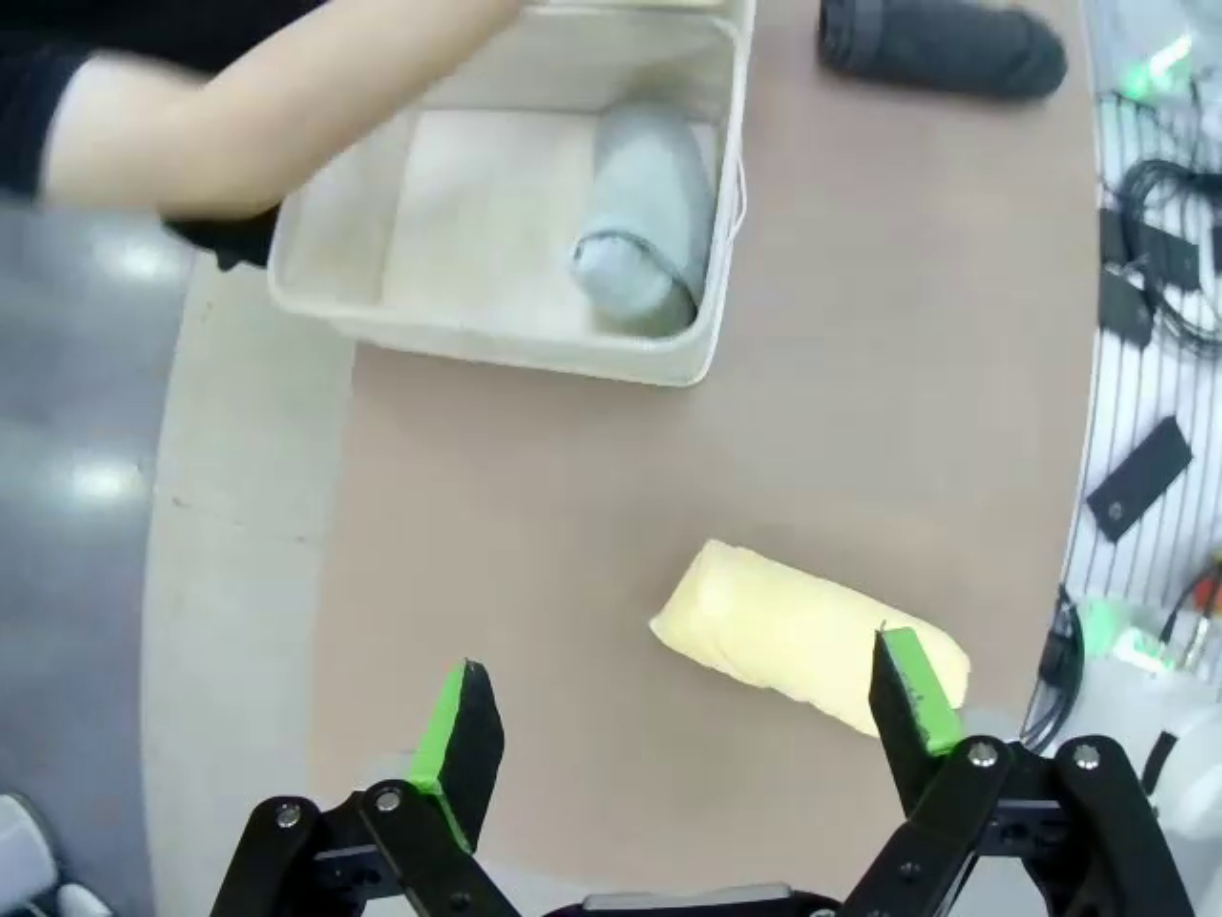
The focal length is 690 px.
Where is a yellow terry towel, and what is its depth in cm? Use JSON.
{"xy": [778, 629], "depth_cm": 42.9}
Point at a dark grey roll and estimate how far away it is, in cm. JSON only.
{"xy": [948, 46], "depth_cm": 41.0}
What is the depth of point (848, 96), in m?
0.480
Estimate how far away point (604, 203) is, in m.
0.357
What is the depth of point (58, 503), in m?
1.630
